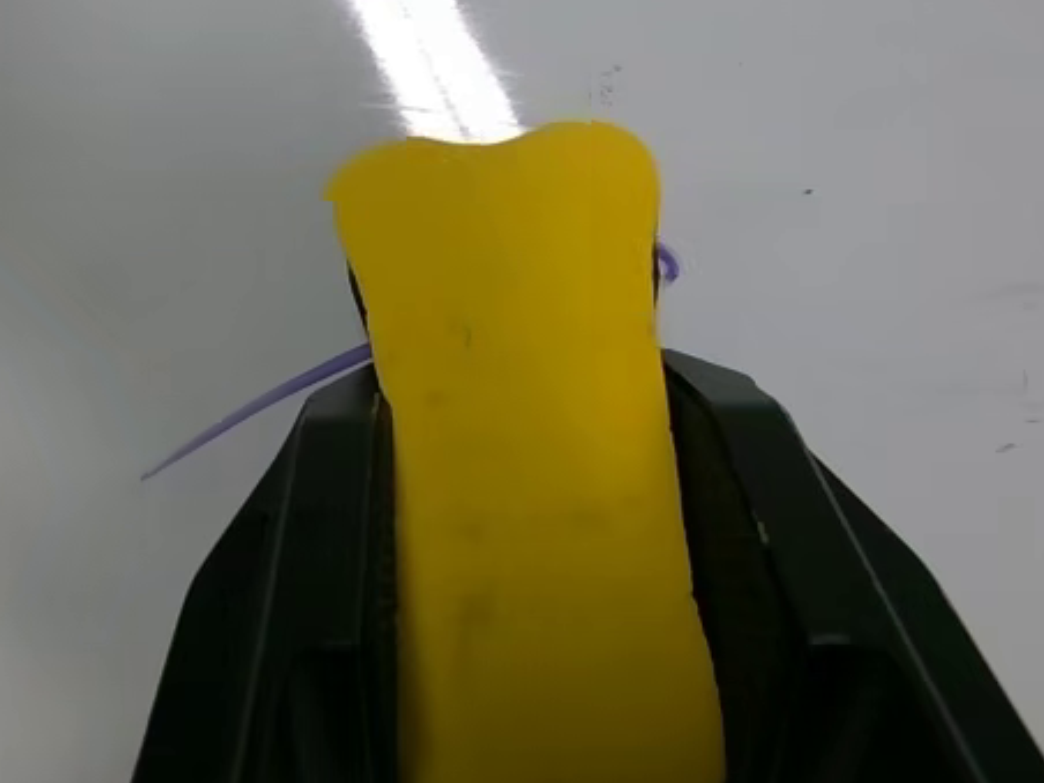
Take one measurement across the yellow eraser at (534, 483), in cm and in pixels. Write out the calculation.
Physical size ≈ 2.4 cm
Edge pixels: (396, 499), (676, 467)
Size in the image = √((676 − 396)² + (499 − 467)²) = 282 px
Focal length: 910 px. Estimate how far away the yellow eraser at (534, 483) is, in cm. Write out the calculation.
Distance = focal length × physical size ÷ size in the image = 910 × 2.4 ÷ 282 = 7.7 cm
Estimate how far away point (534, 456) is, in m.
0.08
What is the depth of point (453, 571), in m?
0.07
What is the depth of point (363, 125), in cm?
12.4
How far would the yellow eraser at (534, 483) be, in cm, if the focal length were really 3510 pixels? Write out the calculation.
Distance = focal length × physical size ÷ size in the image = 3510 × 2.4 ÷ 282 = 29.9 cm
